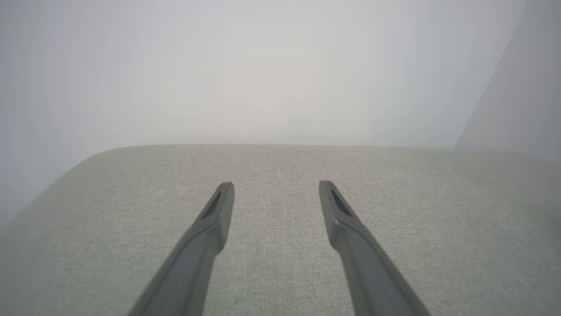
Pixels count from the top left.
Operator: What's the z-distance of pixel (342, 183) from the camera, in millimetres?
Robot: 322
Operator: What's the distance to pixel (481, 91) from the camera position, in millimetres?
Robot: 623
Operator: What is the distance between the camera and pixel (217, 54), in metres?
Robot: 0.510
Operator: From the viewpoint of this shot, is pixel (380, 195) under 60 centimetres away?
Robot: yes
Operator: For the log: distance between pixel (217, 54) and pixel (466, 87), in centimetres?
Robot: 71.3
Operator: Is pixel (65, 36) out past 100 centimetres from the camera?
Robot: no
